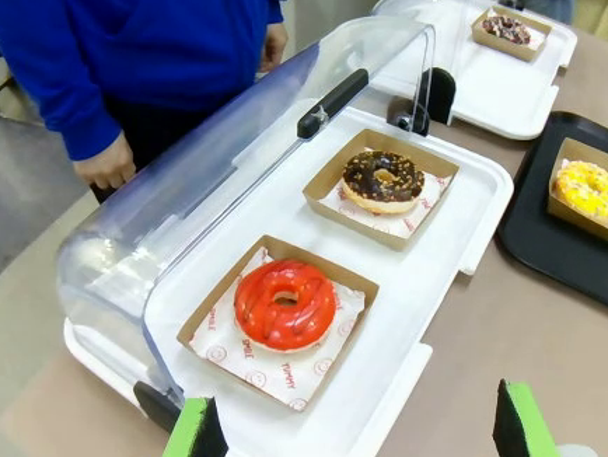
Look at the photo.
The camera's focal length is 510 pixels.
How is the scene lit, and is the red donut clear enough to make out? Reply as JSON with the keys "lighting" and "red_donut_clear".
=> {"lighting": "bright", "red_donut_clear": true}
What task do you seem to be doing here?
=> Handling donuts in a serving display
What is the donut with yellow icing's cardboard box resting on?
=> A black tray
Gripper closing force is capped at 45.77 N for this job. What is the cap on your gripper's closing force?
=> My gripper's closing force is capped at 45.77 N.
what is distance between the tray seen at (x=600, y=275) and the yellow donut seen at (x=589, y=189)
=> ~10.7 centimeters
